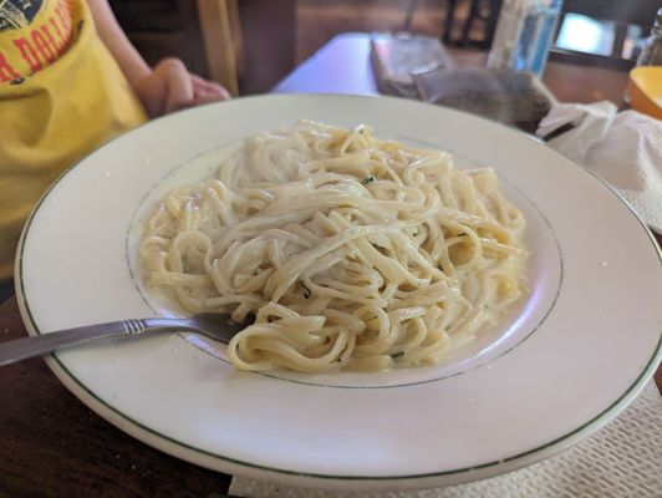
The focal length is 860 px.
Question: Which of the point at [560, 377] or the point at [590, 148] is the shorter distance from the camera?
Answer: The point at [560, 377].

Question: Please report the distance between the lens and the cooked pasta at [337, 252].
Answer: Roughly 38.1 centimetres.

Question: Work out how far the cooked pasta at [337, 252] is from the point at [419, 420].
Answer: It comes to 9.4 centimetres.

Question: Please tell me the depth of the point at [174, 206] as seen from the camera.
Answer: 41.0 centimetres from the camera.

Question: Depth reading at the point at [419, 420]?
Answer: Roughly 31.6 centimetres.

